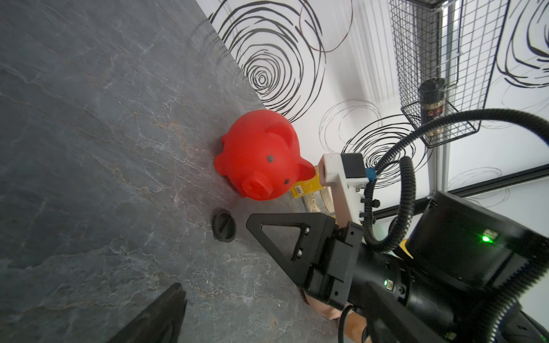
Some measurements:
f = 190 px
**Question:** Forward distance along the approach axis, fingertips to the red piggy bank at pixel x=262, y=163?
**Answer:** ~132 mm

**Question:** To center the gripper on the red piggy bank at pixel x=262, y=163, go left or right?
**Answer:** Left

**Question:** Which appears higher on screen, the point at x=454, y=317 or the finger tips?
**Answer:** The finger tips

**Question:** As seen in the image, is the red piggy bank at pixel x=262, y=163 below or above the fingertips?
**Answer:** Above

